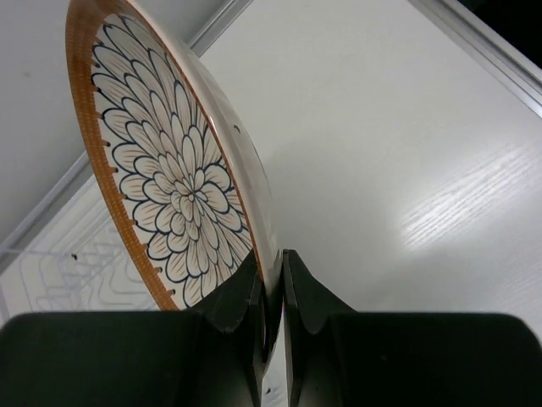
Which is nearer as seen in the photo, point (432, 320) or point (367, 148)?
point (432, 320)

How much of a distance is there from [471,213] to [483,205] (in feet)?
0.046

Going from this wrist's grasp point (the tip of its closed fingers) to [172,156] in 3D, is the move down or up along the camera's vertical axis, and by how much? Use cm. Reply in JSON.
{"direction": "up", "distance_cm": 5.3}

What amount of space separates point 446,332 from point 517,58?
0.427 meters

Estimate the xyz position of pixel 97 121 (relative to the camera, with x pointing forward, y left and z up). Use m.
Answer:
(0.220, 0.119, 0.057)

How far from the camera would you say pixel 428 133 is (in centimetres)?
36.6

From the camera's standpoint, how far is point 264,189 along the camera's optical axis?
0.117 m

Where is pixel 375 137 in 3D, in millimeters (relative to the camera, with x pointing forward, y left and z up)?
(391, -115, 82)

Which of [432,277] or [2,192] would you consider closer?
[432,277]

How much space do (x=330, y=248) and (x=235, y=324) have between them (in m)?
0.341

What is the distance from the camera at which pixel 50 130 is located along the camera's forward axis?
1.847 feet

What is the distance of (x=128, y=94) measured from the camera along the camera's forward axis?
0.638 ft

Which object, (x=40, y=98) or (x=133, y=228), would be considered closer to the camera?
(x=133, y=228)

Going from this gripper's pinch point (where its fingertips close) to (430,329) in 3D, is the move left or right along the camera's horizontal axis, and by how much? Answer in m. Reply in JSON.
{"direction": "right", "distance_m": 0.018}

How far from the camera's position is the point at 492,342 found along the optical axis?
32 millimetres

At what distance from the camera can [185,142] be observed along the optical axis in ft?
0.606

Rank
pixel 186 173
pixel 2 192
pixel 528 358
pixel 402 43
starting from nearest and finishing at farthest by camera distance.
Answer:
pixel 528 358
pixel 186 173
pixel 402 43
pixel 2 192

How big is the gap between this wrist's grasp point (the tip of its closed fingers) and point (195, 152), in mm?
75

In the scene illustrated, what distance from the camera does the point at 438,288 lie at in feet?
1.143

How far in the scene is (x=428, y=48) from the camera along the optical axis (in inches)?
14.73

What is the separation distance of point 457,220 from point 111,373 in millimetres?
377

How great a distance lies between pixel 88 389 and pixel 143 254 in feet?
0.778

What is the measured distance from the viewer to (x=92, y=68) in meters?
0.194

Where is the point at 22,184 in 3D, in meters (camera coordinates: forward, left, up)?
(0.615, 0.476, 0.043)

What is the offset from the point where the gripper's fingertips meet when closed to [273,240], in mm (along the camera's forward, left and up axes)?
(-37, -1, 11)

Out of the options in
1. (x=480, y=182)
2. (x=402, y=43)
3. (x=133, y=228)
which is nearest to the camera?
(x=133, y=228)

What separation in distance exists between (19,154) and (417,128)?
24.82 inches
